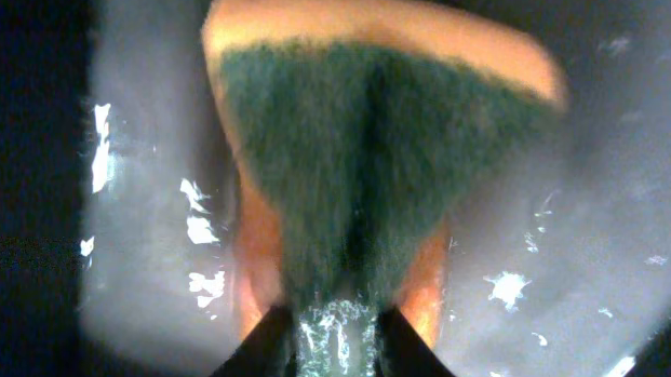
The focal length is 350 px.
**Can you measure the sponge located at column 363, row 157 to the spot at pixel column 506, row 124? I need it in inches. Digits only.**
1.4

**What's the range from the camera to the sponge located at column 363, row 157? I need it in inches. Digits only.**
3.2

**Along the viewing direction, how far away is the spot at pixel column 440, row 70? I need it in inches. Digits only.**
3.0

**If I'm looking through this camera, how far away is the spot at pixel column 231, row 102? I need it in inches. Digits only.**
3.1

**In this picture, how far from the camera is the spot at pixel column 506, row 124? I need it in inches. Digits only.**
3.3

